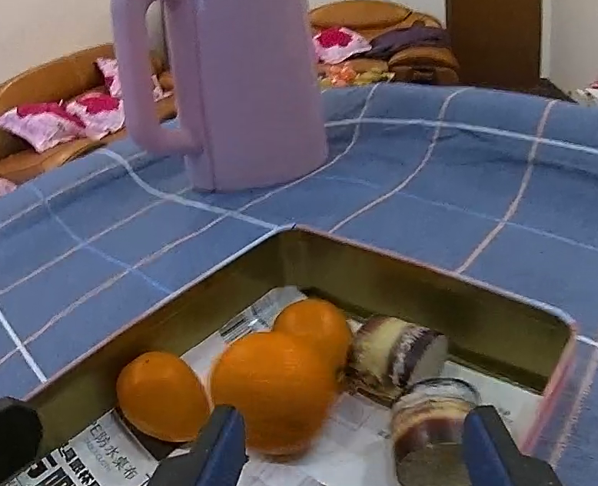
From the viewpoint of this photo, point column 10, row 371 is 0.23 m away.
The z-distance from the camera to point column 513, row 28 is 3.63 m.
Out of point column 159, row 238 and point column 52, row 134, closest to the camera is point column 159, row 238.
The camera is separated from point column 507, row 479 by 0.07 m.
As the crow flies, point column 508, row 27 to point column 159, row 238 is 4.31 m.
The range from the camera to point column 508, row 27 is 3.64 m.
